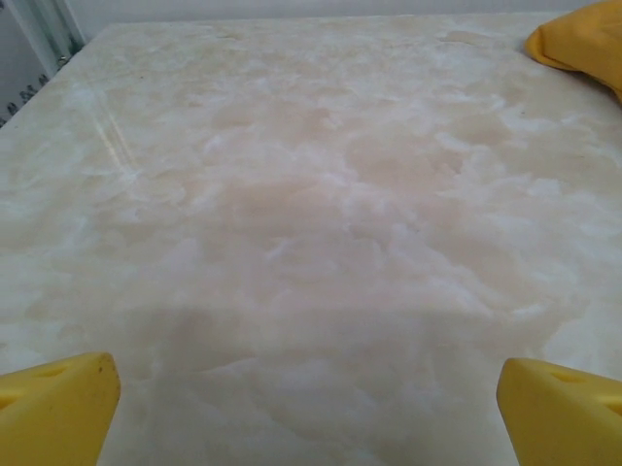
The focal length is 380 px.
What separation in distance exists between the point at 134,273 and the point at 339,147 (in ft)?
0.470

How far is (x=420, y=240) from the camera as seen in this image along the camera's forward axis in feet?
0.635

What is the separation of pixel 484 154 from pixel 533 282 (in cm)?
9.4

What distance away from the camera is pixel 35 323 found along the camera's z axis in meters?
0.175

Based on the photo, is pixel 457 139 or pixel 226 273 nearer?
pixel 226 273

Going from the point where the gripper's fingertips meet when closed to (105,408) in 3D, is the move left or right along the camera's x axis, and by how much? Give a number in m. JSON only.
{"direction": "left", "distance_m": 0.049}

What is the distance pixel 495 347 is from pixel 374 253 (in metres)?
0.066

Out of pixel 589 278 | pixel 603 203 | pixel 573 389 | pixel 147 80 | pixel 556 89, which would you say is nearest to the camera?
pixel 573 389

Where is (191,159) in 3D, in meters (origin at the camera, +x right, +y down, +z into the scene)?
(-0.073, -0.050, 0.248)

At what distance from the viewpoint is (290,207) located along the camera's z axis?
0.214 m

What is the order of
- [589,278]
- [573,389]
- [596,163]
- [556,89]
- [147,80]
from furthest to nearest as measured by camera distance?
[147,80], [556,89], [596,163], [589,278], [573,389]

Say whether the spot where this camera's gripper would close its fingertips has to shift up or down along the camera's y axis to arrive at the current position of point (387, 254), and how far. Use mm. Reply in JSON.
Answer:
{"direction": "up", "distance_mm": 25}

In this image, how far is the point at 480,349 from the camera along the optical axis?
0.155m

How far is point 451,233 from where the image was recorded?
195 mm

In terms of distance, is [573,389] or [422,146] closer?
[573,389]

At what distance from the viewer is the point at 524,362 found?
3.36 inches

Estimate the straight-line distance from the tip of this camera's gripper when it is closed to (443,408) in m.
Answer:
0.076

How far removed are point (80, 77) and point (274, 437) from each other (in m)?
0.346

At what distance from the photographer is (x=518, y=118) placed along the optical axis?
10.09 inches

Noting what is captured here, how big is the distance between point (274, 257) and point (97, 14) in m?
0.395

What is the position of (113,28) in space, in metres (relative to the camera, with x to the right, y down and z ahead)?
(-0.204, -0.222, 0.404)

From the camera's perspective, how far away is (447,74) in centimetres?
30.0

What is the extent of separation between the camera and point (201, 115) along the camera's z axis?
282 millimetres

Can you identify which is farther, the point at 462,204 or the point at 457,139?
the point at 457,139

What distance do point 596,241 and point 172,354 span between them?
20.7 centimetres

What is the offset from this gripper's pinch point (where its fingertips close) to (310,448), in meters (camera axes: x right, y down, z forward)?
(0.001, 0.041, 0.041)

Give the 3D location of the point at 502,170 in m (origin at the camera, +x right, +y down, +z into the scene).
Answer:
(0.117, -0.039, 0.224)
